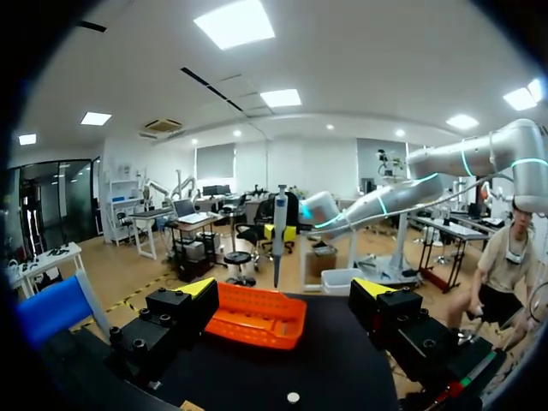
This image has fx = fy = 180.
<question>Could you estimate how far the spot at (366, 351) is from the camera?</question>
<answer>~0.317 m</answer>
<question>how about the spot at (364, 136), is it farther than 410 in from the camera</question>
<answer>no</answer>
